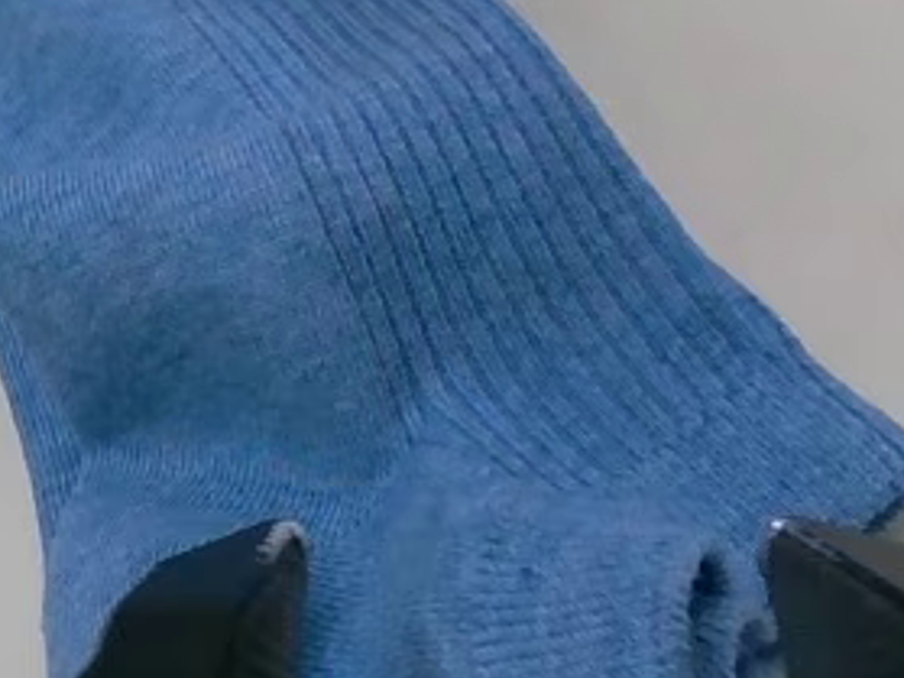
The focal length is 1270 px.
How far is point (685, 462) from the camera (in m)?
0.13
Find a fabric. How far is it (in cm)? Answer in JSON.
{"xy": [302, 241], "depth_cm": 14.1}
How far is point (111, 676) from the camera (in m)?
0.07
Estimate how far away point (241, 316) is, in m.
0.14
